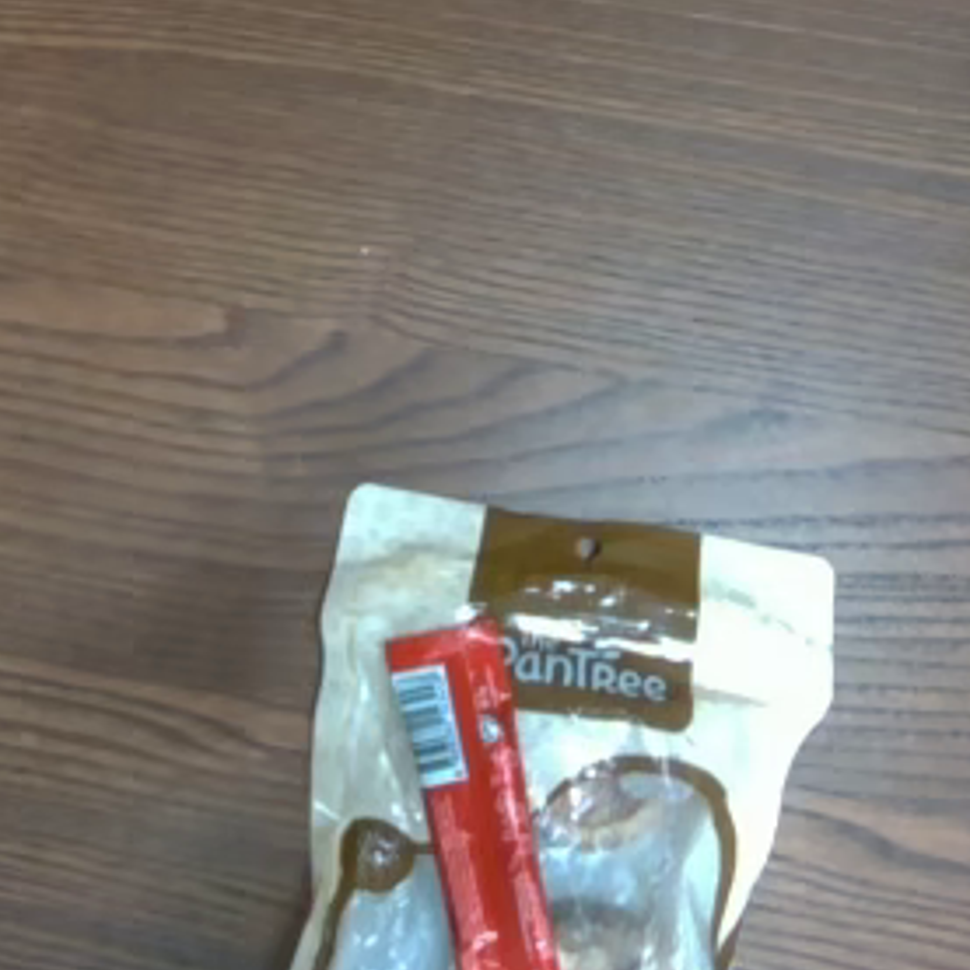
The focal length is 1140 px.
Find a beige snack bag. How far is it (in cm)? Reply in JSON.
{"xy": [667, 625], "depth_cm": 34.7}
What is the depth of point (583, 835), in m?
0.326
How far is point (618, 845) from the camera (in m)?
0.327
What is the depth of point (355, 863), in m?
0.334
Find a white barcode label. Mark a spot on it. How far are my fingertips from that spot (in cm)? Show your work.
Where the fingertips would meet: at (462, 826), depth ~ 9.5 cm
White barcode label: at (418, 684), depth ~ 32.7 cm
Forward = object depth - fingertip depth = 32.7 - 9.5 = 23.2 cm
Right of the fingertips ~ -1.5 cm
Down from the fingertips ~ 4.1 cm
Distance = sqrt(forward**2 + right**2 + down**2) = sqrt(23.2**2 + (-1.5)**2 + 4.1**2) = 23.6 cm
